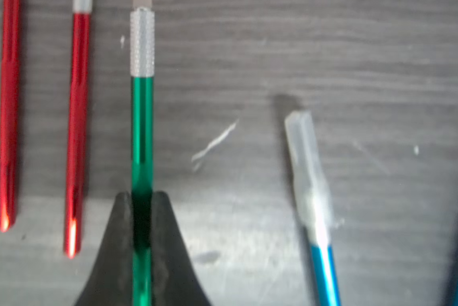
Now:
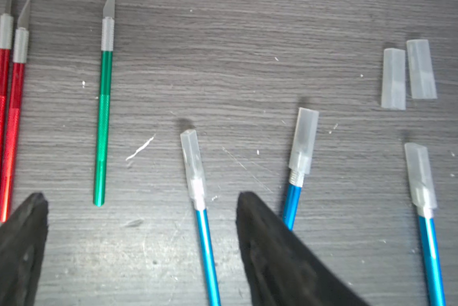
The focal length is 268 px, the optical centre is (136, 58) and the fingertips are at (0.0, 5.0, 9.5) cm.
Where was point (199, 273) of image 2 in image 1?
out of view
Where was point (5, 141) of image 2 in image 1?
[9, 128]
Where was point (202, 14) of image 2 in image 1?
out of view
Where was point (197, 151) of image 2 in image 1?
[315, 148]
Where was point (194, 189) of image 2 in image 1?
[312, 211]
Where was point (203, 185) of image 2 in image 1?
[327, 204]
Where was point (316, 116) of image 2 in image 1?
out of view
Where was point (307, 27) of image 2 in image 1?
out of view
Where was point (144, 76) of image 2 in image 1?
[218, 26]
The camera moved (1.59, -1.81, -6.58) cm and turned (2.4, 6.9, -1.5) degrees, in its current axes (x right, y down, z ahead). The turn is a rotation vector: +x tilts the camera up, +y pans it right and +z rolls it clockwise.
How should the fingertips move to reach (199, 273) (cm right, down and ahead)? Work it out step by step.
In image 1: out of view, so can't triangulate
Estimated depth ≈ 18.2 cm
Right of the camera ≈ 4.2 cm
Down from the camera ≈ 13.7 cm
From the fingertips = (right, down, depth) - fingertips = (4.2, 13.7, 18.2) - (0.0, 5.0, 9.5) = (4.2, 8.7, 8.7) cm
Between the fingers? no
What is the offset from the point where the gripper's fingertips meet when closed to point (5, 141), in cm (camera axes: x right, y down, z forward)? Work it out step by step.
In image 1: (9, 128)
Lens distortion: small
Corrected for the turn = (9, 128) rotated by (-2.4, -6.9, 1.5) degrees = (-37, 141)
Shift in x = -37 - 5 = -42 px
Pixels from centre = -37 - 136 = -173 px
Depth = (focal length · move right - pixels from centre · move ahead) / shift = (268 · 1.59 - (-173) · (-6.58)) / (-42) = (426.12 - 1138.34) / (-42) = -712.22 / (-42) = 17.0 cm
Right of the camera ≈ -8.4 cm
Down from the camera ≈ 4.9 cm
From the fingertips = (right, down, depth) - fingertips = (-8.4, 4.9, 17.0) - (0.0, 5.0, 9.5) = (-8.4, -0.1, 7.5) cm
Between the fingers? no
